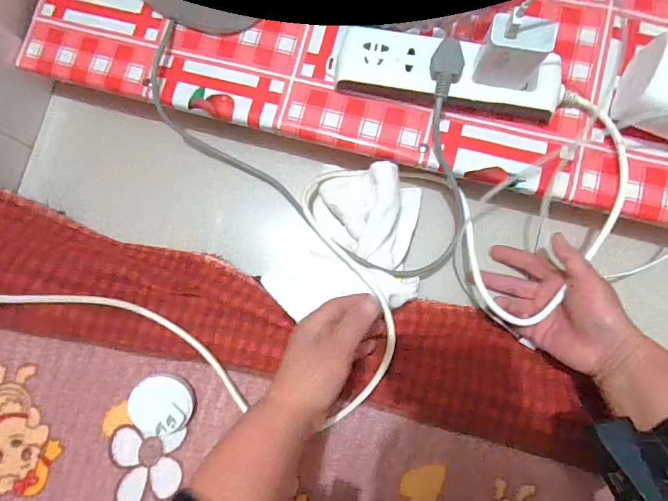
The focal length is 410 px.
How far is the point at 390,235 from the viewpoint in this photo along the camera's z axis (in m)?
0.416

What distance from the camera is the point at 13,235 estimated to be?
415mm

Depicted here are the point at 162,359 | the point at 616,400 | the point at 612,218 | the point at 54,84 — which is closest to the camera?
the point at 616,400

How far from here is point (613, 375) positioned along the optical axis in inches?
13.55

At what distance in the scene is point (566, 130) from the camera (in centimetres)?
40.0

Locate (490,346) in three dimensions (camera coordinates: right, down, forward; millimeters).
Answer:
(164, 101, 429)

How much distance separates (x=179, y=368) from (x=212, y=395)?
4.5 centimetres

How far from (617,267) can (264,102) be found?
1.445ft

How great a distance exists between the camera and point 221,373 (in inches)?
16.67

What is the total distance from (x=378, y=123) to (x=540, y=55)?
0.150 metres

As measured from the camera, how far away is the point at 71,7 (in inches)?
17.31

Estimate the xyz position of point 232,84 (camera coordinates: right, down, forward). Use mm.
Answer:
(-104, -172, 423)

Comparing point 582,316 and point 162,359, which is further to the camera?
point 162,359

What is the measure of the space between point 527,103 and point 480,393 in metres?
0.289

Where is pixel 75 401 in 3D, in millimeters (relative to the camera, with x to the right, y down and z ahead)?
(-262, 153, 415)

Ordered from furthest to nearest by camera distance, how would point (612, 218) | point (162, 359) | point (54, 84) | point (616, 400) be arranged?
point (54, 84) > point (162, 359) > point (612, 218) > point (616, 400)

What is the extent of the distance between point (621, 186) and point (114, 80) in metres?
0.513

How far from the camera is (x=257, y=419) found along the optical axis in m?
0.293

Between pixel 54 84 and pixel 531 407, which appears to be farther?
pixel 54 84

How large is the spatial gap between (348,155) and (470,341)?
231 mm

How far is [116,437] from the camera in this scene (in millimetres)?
427

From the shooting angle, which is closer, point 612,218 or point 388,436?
point 612,218

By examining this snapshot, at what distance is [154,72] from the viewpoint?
0.422 meters
